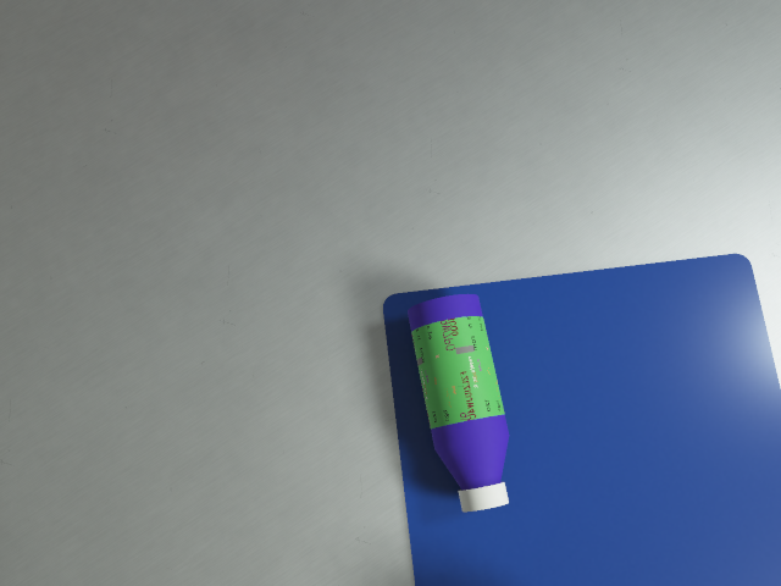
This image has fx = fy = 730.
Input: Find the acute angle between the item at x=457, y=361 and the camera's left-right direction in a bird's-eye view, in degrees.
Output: Roughly 79 deg.
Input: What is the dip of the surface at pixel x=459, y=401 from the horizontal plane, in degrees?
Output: Roughly 11 deg.
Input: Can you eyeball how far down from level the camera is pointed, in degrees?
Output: Roughly 77 deg.
